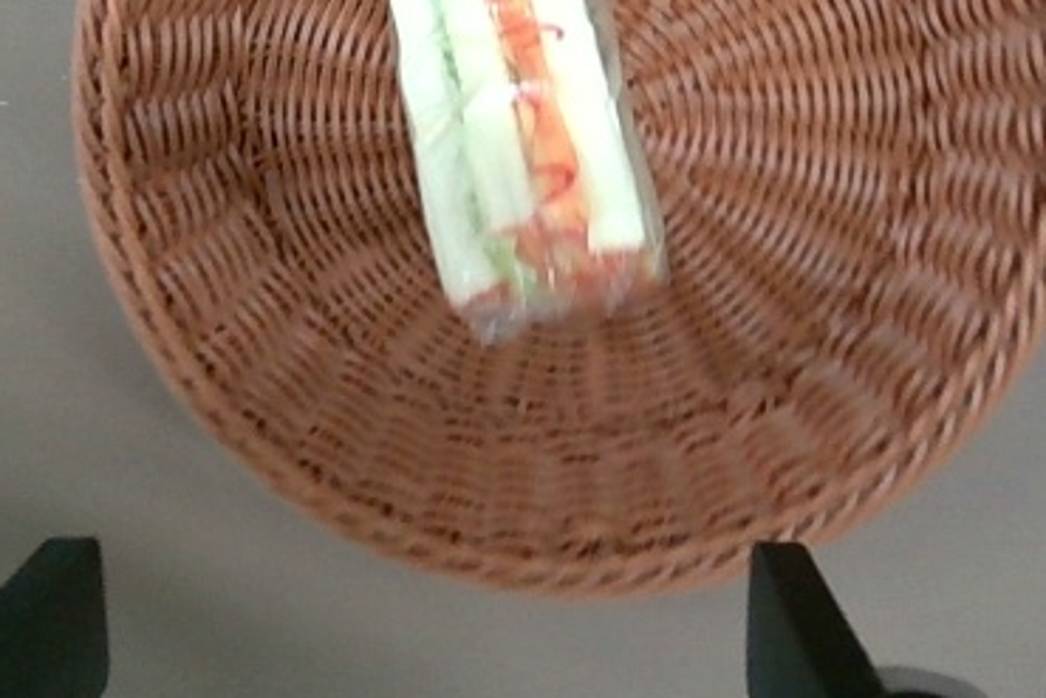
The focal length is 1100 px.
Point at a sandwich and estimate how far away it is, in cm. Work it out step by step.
Pixel: (515, 66)
Opposite edges: (401, 103), (608, 45)
Apparent span = sqrt((608 - 401)^2 + (103 - 45)^2) = 215 px
Physical span: about 5.2 cm
Depth = focal length * physical span / apparent span = 1100 * 5.2 / 215 = 26.6 cm
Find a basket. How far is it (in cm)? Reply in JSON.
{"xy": [877, 77], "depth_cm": 34.2}
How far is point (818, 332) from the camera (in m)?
0.36
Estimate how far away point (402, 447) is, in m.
0.36
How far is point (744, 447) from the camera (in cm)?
35.4
